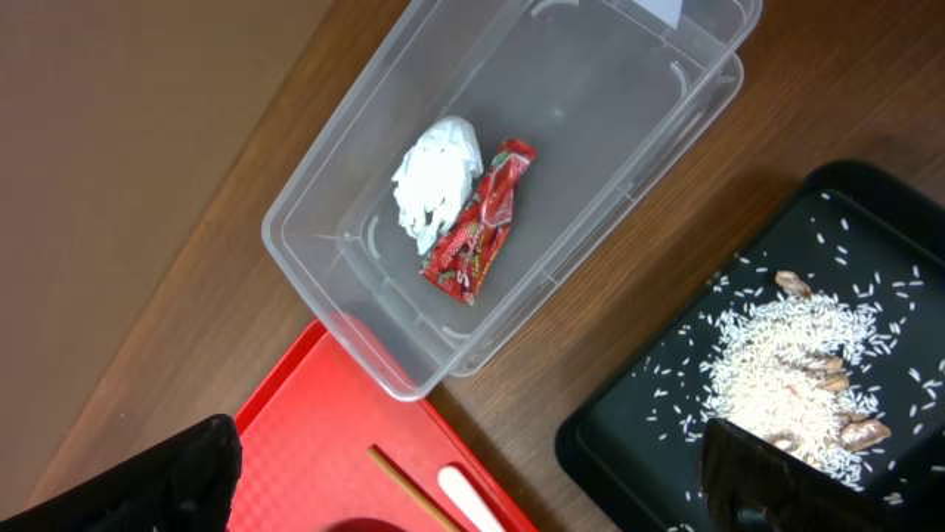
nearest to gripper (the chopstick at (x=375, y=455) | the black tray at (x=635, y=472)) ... the black tray
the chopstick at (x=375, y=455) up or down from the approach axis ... down
